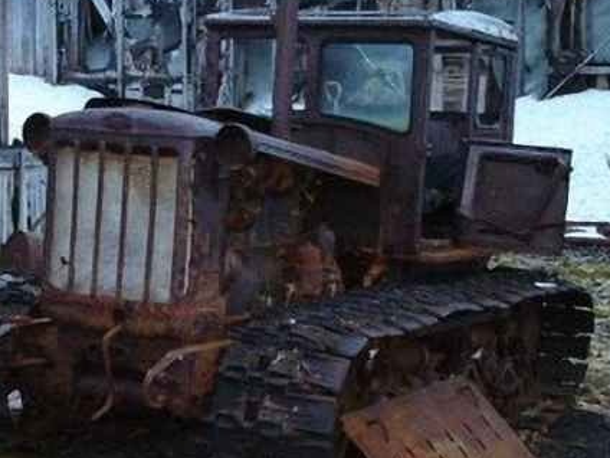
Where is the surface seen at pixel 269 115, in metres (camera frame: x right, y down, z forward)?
(-0.20, -0.64, 7.11)

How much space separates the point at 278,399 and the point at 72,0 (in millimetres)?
21472

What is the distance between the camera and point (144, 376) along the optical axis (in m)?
6.01

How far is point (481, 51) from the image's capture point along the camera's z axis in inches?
303

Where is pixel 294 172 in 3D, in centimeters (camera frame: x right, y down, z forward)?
(-6, -30, 651)

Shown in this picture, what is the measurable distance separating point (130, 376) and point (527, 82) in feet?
54.2

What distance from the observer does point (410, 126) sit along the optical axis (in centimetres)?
692

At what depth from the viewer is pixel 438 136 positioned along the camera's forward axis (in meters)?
7.72

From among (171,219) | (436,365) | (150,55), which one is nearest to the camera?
(171,219)

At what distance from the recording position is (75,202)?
6.10 m

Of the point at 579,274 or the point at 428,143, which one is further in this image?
the point at 579,274

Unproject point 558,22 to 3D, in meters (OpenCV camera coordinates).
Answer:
(4.21, -3.43, 20.94)

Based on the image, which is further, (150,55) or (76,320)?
(150,55)

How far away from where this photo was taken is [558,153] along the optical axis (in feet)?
24.9

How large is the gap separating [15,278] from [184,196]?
1.55 metres

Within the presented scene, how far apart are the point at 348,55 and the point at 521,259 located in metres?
7.60

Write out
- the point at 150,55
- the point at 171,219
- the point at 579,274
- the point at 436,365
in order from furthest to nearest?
the point at 150,55 → the point at 579,274 → the point at 436,365 → the point at 171,219

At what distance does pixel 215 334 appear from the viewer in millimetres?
5997

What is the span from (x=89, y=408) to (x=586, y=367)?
11.1 ft

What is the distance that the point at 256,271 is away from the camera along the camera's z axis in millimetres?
6345

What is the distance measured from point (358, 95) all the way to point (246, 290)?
57.8 inches

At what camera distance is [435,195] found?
301 inches
